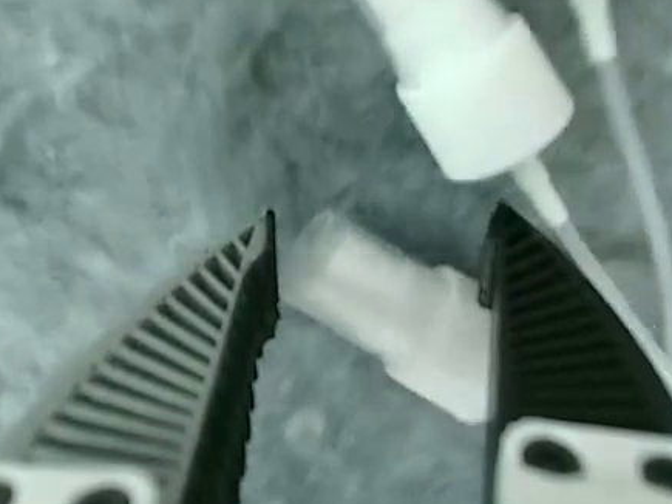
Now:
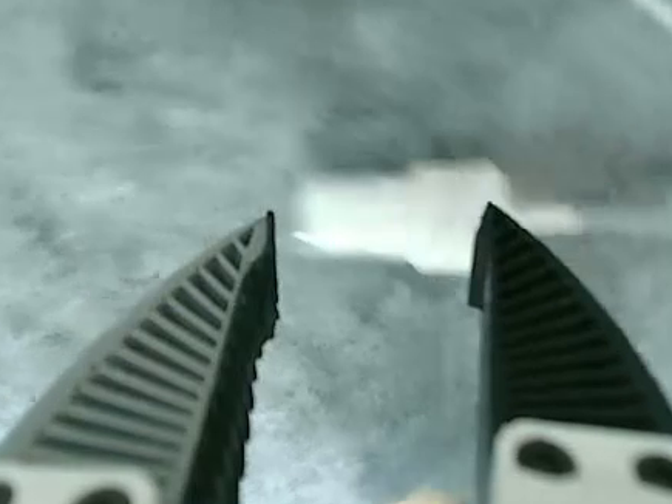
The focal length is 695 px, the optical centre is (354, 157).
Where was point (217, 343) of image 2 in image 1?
on the gripper
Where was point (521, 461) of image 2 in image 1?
on the gripper
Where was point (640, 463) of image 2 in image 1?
on the gripper
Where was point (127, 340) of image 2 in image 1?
on the gripper
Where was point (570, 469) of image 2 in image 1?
on the gripper
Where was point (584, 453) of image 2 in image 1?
on the gripper
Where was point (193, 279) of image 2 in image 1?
on the gripper
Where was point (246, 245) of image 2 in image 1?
on the gripper
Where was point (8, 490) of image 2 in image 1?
on the gripper
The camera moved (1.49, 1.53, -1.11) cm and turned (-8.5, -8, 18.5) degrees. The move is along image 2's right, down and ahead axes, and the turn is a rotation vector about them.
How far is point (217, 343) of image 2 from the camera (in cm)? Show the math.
Match in image 1: it moves with the camera, so can't triangulate
Depth by eye ≈ 9.5 cm
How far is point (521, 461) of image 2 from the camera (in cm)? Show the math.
Match in image 1: it moves with the camera, so can't triangulate
Depth by eye ≈ 7.5 cm
